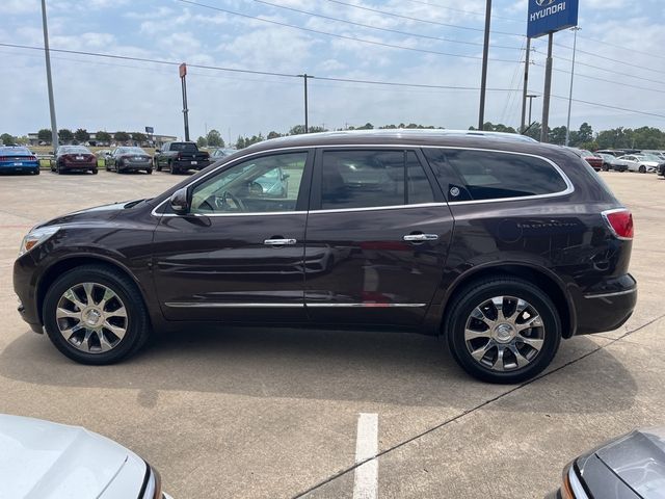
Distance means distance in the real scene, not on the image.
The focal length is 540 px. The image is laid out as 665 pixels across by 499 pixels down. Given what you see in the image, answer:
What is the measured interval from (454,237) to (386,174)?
0.70 metres

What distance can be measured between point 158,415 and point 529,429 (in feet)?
7.79

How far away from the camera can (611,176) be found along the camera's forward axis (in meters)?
36.3

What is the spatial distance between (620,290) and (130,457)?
11.3 feet

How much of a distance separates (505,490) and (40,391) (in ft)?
10.4

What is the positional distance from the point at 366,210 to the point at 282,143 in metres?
0.88

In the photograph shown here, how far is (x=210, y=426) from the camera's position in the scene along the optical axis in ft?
11.1

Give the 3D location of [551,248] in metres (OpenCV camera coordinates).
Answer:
(1.55, 0.00, 3.80)

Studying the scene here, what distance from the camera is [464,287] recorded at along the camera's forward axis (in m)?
3.96

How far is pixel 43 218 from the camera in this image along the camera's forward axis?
12438 millimetres

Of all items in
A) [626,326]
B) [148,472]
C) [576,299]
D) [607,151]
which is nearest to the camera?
[148,472]

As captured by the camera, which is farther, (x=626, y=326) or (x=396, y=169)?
(x=626, y=326)

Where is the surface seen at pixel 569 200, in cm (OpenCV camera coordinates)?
(170, -35, 386)

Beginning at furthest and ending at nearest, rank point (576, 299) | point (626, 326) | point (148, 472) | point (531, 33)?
point (531, 33), point (626, 326), point (576, 299), point (148, 472)

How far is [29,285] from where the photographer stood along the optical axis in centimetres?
426

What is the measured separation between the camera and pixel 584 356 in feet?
14.8

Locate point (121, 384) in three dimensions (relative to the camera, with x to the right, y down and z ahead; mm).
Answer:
(-1565, 996, 3977)

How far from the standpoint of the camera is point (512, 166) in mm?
3990

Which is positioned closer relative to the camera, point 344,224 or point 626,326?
point 344,224

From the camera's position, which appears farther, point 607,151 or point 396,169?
point 607,151

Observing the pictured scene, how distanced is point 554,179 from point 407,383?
6.05 feet

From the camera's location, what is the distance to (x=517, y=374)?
13.0ft
